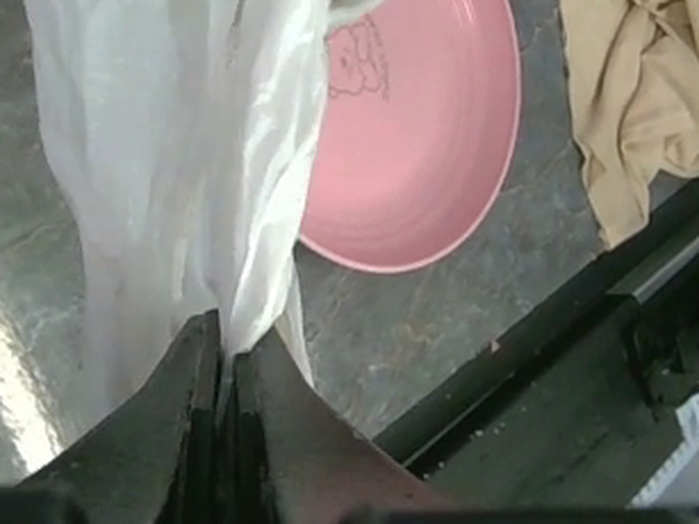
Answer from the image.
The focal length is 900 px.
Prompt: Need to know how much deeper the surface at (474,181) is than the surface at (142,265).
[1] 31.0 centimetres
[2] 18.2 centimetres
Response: [1]

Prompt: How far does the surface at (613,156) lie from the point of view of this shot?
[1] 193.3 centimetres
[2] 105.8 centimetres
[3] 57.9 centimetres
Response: [3]

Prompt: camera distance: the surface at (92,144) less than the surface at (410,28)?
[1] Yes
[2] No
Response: [1]

